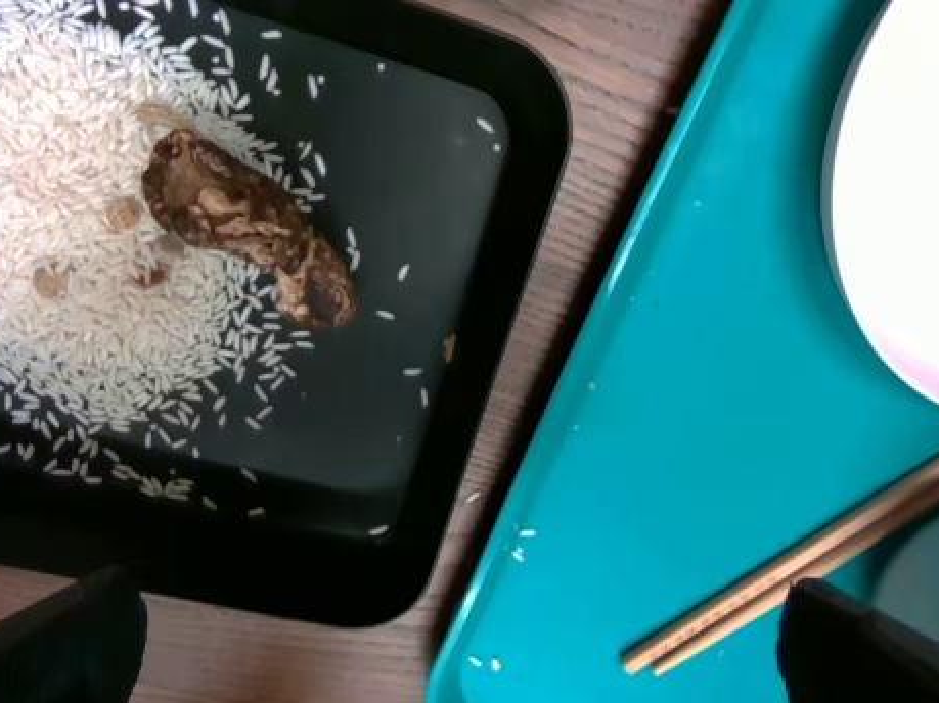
**Question:** Please check if the fingers are aligned to the brown food scrap at column 219, row 203 within 2in. (yes/no)
**Answer:** no

**Question:** How far is the teal tray at column 733, row 422 laterally from where the fingertips are in inches? Round it.
**Answer:** 4in to the right

**Question:** Left or right of the gripper: the black tray at column 361, row 462?
**Answer:** left

**Question:** gripper pushed 9in where it points... still short of the black tray at column 361, row 462? (yes/no)
**Answer:** no

**Question:** how far ahead along the gripper direction is the brown food scrap at column 219, row 203
I need it in inches. Round it.
**Answer:** 5in

